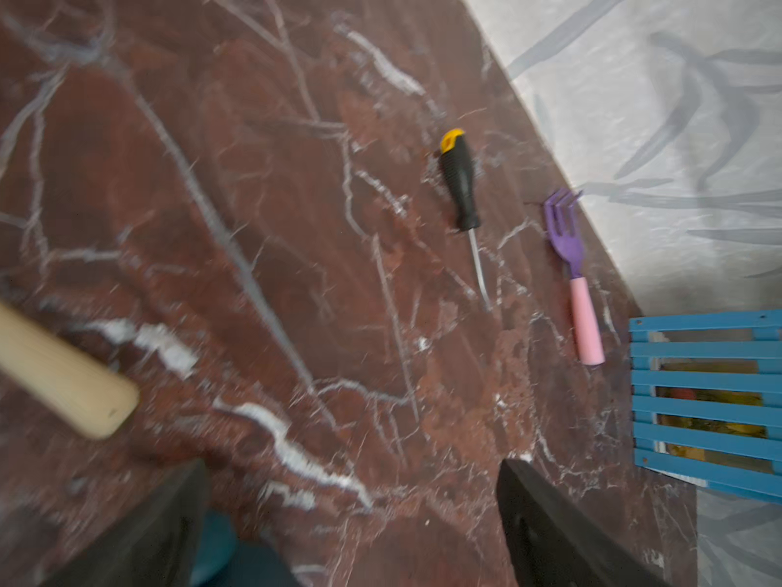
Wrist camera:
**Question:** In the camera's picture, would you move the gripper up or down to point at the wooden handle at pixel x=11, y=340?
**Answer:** Move up in the image.

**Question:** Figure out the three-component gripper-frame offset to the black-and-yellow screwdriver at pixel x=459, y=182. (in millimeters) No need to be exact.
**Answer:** Shift 100 mm to the right, 35 mm up and 250 mm forward.

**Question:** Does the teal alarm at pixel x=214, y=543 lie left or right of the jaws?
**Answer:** The answer is left.

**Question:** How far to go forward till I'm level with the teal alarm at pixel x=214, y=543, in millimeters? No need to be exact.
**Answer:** 23 mm from the fingertips.

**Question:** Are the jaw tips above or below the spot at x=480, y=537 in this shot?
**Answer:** In the shot, the jaw tips are above the spot at x=480, y=537.

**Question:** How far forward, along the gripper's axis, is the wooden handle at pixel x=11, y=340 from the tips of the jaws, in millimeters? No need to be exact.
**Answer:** Close to 38 mm.

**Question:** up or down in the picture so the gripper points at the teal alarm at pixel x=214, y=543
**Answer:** Move the hand down.

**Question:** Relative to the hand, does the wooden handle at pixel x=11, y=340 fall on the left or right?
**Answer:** left

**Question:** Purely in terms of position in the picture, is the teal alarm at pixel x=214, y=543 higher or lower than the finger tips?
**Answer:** In the picture, the teal alarm at pixel x=214, y=543 appears lower than the finger tips.

